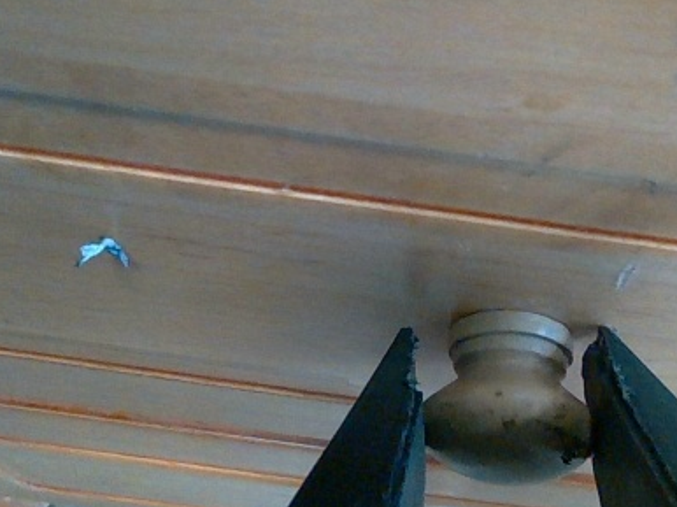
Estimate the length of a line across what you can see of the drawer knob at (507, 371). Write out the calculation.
Physical size ≈ 2.2 cm
Endpoints: (507, 309), (507, 483)
Size in the image = 483 − 309 = 174 px
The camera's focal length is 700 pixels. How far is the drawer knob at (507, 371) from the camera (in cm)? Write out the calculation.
Distance from the camera = focal length × physical size / size in the image = 700 × 2.2 / 174 = 8.9 cm
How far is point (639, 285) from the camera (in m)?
0.084
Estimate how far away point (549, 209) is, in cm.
7.3
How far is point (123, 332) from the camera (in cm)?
11.3
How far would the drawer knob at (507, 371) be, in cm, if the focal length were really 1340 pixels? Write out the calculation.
Distance from the camera = focal length × physical size / size in the image = 1340 × 2.2 / 174 = 16.9 cm
